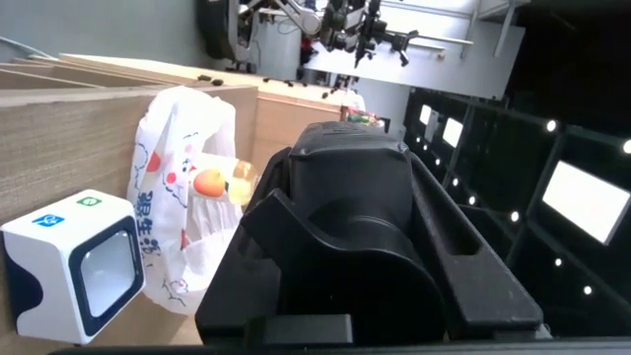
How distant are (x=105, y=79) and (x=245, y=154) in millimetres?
434

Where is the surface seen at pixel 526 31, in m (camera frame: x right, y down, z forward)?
(2.648, -1.816, 4.034)

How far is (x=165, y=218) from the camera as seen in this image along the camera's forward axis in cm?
39.8

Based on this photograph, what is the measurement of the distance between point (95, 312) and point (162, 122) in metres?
0.216

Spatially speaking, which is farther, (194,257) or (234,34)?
(234,34)

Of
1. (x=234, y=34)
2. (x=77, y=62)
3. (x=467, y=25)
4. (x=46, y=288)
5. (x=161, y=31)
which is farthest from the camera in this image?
(x=467, y=25)

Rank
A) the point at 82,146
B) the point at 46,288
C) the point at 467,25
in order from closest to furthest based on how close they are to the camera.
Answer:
the point at 46,288
the point at 82,146
the point at 467,25

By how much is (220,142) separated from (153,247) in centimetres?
21.8

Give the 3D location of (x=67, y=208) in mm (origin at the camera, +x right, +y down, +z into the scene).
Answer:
(-224, 29, 291)

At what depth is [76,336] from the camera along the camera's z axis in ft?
0.896

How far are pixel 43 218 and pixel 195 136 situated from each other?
18.2 centimetres

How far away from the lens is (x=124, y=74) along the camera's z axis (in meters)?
0.918

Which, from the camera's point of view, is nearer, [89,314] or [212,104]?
[89,314]

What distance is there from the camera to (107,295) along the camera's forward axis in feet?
0.998

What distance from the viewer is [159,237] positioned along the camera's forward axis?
0.401 meters

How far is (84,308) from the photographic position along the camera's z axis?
0.275m

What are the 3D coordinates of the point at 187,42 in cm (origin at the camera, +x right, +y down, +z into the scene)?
(-72.6, -76.2, 184.5)

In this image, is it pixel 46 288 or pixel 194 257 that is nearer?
pixel 46 288

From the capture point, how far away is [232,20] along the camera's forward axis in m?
1.878

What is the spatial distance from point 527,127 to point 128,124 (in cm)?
461.3

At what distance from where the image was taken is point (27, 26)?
36.91 inches

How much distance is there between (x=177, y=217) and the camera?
40.2cm

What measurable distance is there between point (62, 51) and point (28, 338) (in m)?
1.111
